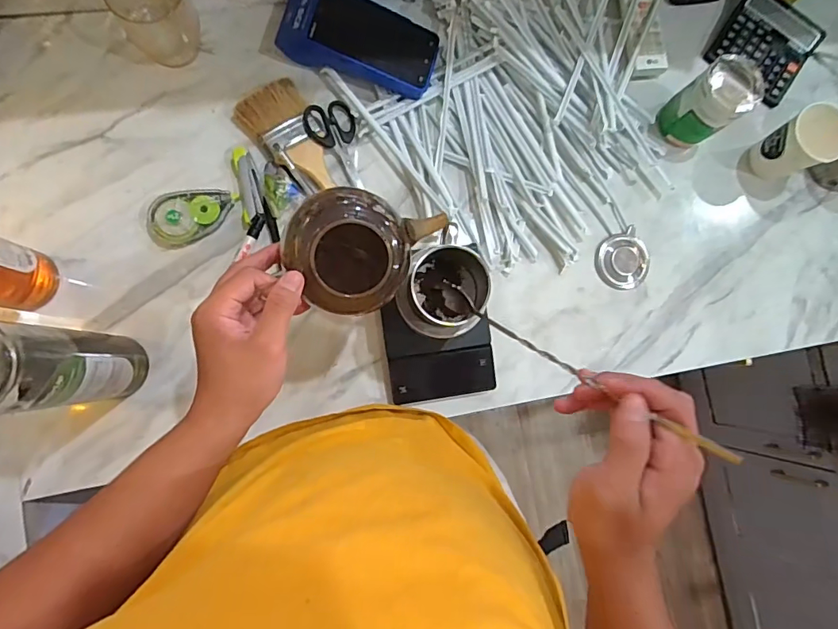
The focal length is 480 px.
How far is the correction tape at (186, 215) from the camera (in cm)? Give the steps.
Opposite edges: (146, 216), (238, 201)
True size: about 11.3 cm
Size in the image = sqrt((238 - 146)^2 + (216 - 201)^2) = 93 px
Depth = focal length * true size / size in the image = 480 * 11.3 / 93 = 58.3 cm
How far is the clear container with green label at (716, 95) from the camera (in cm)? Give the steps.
Opposite edges: (666, 142), (756, 64)
True size: about 15.7 cm
Size in the image = sqrt((756 - 666)^2 + (142 - 64)^2) = 119 px
Depth = focal length * true size / size in the image = 480 * 15.7 / 119 = 63.3 cm
